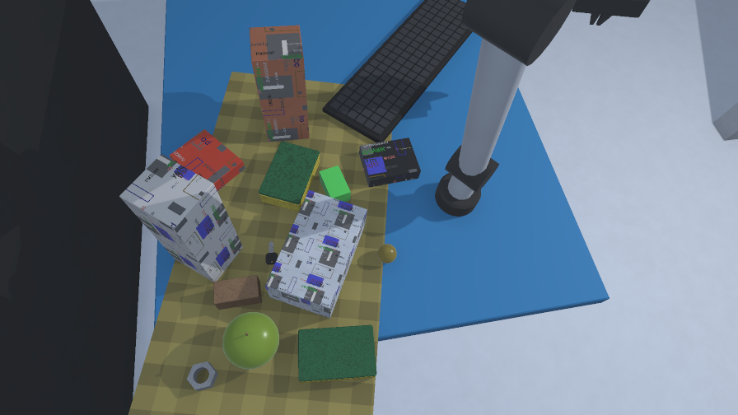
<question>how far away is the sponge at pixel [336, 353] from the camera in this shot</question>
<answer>Approximately 60.5 cm.</answer>
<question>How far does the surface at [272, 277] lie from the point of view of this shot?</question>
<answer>Approximately 61.1 cm.</answer>
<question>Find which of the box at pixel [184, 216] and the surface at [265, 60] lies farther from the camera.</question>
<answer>The surface at [265, 60].</answer>
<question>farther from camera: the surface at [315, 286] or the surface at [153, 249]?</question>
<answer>The surface at [153, 249].</answer>
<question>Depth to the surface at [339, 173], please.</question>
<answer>Approximately 73.5 cm.</answer>
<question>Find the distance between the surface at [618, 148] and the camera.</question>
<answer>Approximately 183.9 cm.</answer>
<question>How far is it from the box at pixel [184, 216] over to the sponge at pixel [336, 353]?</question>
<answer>Approximately 27.4 cm.</answer>
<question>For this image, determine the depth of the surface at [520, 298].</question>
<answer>Approximately 68.8 cm.</answer>
